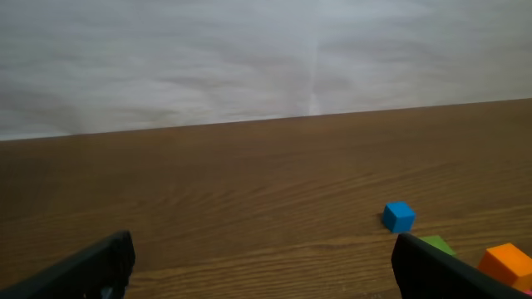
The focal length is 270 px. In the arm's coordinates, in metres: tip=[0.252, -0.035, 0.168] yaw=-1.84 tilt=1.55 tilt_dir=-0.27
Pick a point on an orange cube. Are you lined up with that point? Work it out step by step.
Orange cube: at (504, 264)
Where the gripper would land, going straight down: below the image
Offset right in the image ≈ 0.206 m
Offset up in the image ≈ 0.103 m
Image right, in the arm's axes = (cos(yaw), sin(yaw)) = (cos(-1.84), sin(-1.84)) = (-0.266, -0.964)
Image up, in the arm's axes = (-sin(yaw), cos(yaw)) = (0.964, -0.266)
Move = offset right × image right + offset up × image up = 0.206 × (-0.266, -0.964) + 0.103 × (0.964, -0.266) = (0.044, -0.226) m
New position = tip + move = (0.252, -0.035) + (0.044, -0.226) = (0.296, -0.261) m
Length of the move = √(0.044² + (-0.226)²) = 0.230 m
Lined up (within 0.02 m)? 0.230 ≥ 0.02, so no
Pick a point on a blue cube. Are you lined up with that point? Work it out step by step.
Blue cube: at (397, 215)
Where the gripper would land, going straight down: below the image
Offset right in the image ≈ 0.156 m
Offset up in the image ≈ 0.193 m
Image right, in the arm's axes = (cos(yaw), sin(yaw)) = (cos(-1.84), sin(-1.84)) = (-0.266, -0.964)
Image up, in the arm's axes = (-sin(yaw), cos(yaw)) = (0.964, -0.266)
Move = offset right × image right + offset up × image up = 0.156 × (-0.266, -0.964) + 0.193 × (0.964, -0.266) = (0.145, -0.202) m
New position = tip + move = (0.252, -0.035) + (0.145, -0.202) = (0.397, -0.237) m
Length of the move = √(0.145² + (-0.202)²) = 0.249 m
Lined up (within 0.02 m)? 0.249 ≥ 0.02, so no
